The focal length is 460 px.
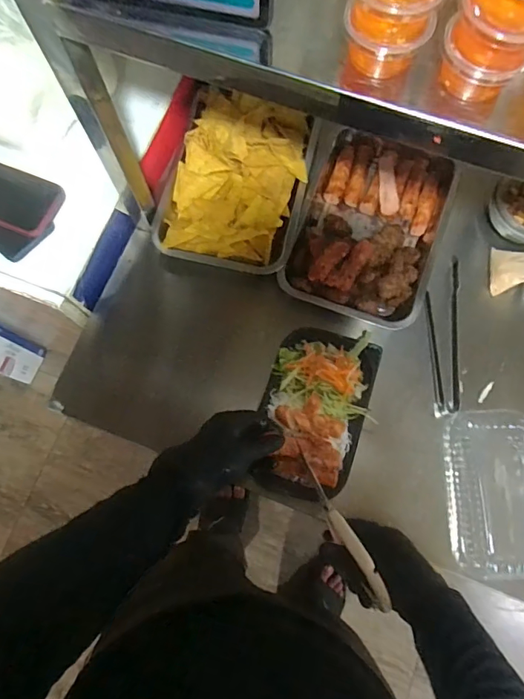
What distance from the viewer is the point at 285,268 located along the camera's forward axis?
664 mm

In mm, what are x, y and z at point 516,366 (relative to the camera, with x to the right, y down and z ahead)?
(373, 24, 677)

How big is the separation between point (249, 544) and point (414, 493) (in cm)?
88.9

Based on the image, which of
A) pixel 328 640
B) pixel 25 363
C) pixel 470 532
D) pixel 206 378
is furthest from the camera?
pixel 25 363

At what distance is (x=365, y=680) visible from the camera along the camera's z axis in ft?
1.232

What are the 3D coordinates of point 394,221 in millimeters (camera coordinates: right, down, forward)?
(207, -200, 723)

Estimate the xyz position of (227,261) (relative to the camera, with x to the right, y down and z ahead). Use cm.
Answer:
(-5.2, -13.2, 69.6)

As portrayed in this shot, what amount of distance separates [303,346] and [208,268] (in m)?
0.456

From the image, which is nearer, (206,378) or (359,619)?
(206,378)

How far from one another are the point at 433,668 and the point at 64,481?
1.362m

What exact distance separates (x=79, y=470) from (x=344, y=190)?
1.293 meters

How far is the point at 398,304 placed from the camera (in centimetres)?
66.8

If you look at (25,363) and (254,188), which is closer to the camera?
(254,188)

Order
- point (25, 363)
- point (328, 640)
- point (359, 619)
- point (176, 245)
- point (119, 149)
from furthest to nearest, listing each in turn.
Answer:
1. point (25, 363)
2. point (359, 619)
3. point (176, 245)
4. point (119, 149)
5. point (328, 640)

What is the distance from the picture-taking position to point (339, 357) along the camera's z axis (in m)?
0.632

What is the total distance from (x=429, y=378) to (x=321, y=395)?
0.569 feet

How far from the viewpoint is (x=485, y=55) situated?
1.008 feet

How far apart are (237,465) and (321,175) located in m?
0.460

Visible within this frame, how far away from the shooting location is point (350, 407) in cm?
61.8

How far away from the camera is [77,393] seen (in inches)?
27.24

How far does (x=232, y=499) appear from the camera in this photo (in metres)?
1.364

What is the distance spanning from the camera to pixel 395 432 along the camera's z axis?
0.647 m

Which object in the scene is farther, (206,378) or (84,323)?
(206,378)
